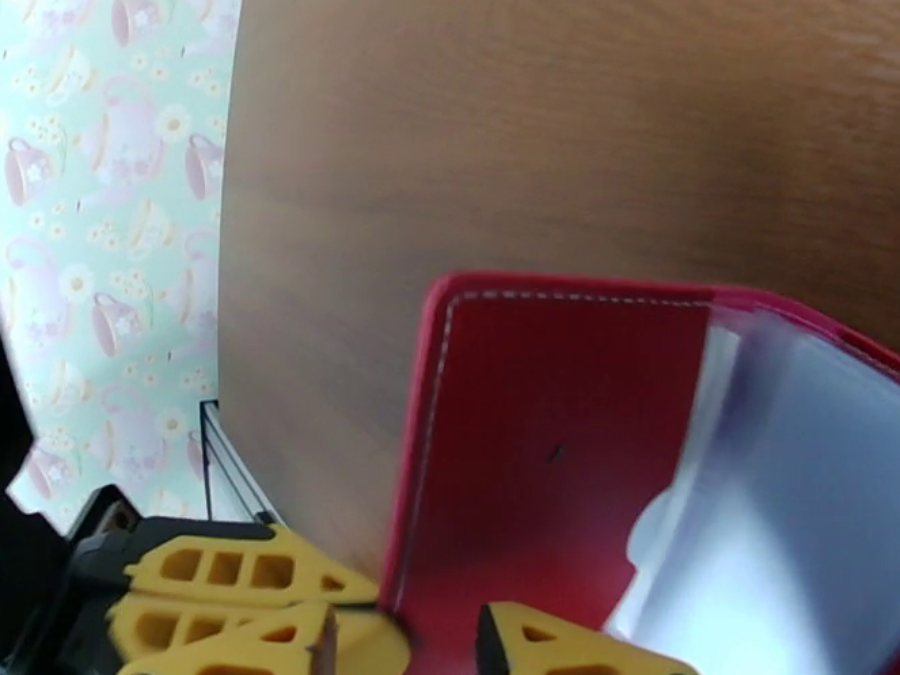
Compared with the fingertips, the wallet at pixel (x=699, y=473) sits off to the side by seven centimetres to the right.
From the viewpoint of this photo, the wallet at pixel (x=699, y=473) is thirteen centimetres away.
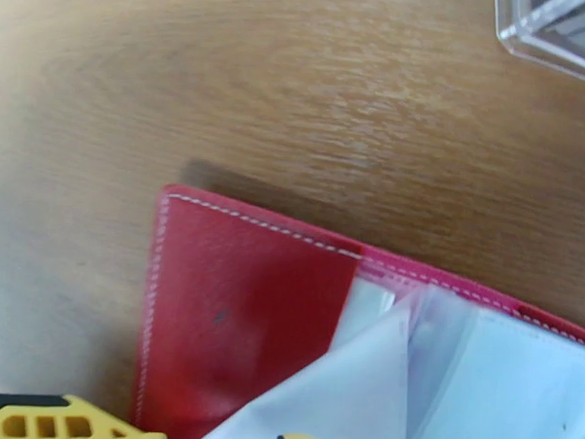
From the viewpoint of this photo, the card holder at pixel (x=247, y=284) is eleven centimetres away.
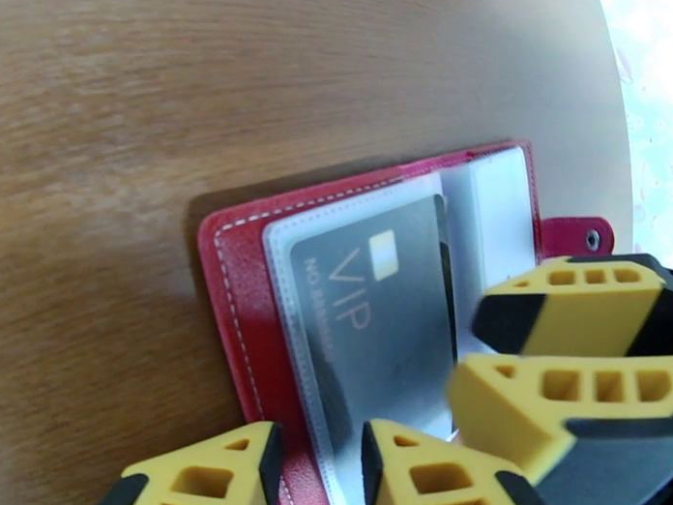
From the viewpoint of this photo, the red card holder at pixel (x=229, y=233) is eight centimetres away.
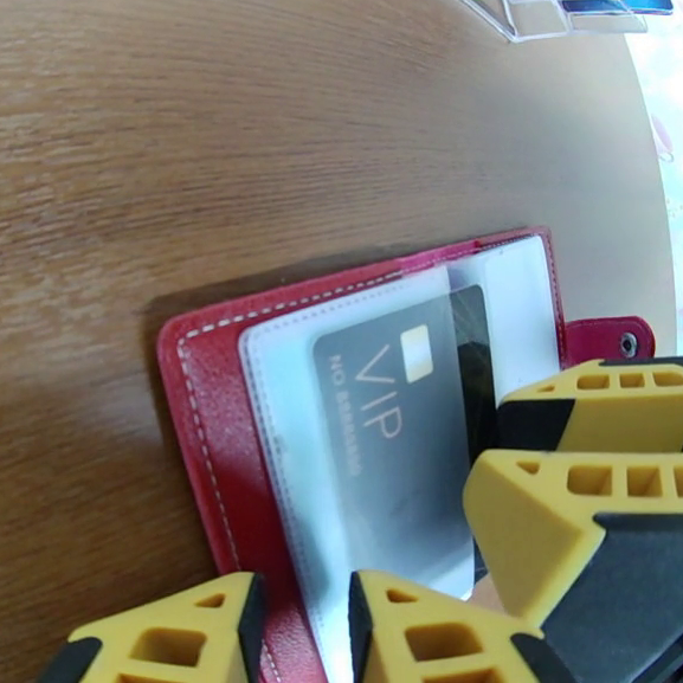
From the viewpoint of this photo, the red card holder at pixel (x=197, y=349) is eight centimetres away.
